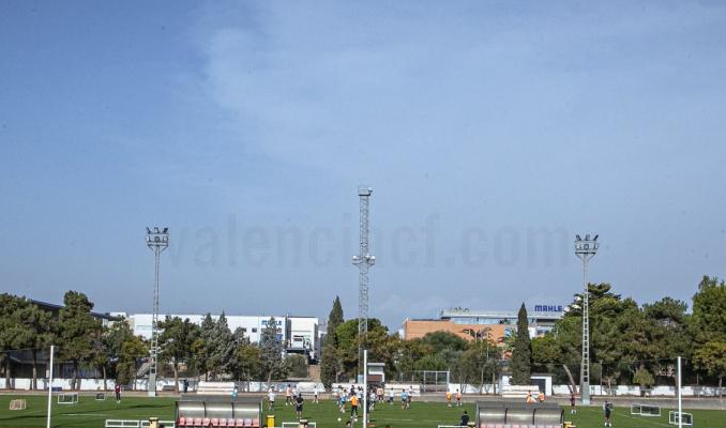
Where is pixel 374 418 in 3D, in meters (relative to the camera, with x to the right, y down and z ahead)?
(0.80, 14.63, 65.41)

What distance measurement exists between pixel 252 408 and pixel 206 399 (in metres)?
3.05

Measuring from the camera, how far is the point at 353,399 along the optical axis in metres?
63.2

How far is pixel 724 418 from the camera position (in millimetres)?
70496

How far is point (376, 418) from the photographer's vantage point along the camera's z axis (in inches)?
2575

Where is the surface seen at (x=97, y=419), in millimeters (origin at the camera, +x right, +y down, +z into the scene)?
(-17491, 13642, 60737)

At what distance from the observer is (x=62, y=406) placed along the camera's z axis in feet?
256

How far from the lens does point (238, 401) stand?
53.3 meters

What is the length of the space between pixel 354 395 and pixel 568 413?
17090 millimetres

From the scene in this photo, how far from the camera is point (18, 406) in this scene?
67.0 m

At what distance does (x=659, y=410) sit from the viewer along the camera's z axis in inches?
3051

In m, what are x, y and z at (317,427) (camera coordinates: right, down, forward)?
(-2.84, 13.38, 57.42)

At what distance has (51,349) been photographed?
51.4 meters

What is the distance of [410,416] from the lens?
225 feet
